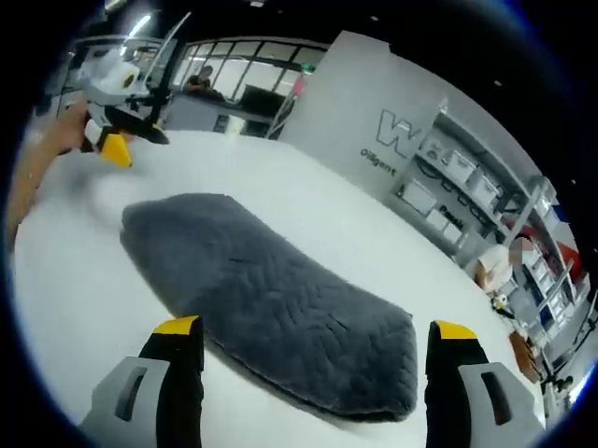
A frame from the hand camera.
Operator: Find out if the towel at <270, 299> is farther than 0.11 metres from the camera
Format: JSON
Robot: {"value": true}
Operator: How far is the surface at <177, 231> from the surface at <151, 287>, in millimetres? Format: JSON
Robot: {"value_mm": 75}
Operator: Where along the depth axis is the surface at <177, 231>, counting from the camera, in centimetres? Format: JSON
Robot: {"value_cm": 19.0}
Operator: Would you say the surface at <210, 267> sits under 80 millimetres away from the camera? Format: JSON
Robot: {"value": false}
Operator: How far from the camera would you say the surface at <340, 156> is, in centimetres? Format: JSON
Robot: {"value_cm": 258.9}
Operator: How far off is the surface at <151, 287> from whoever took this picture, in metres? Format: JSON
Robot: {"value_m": 0.139}
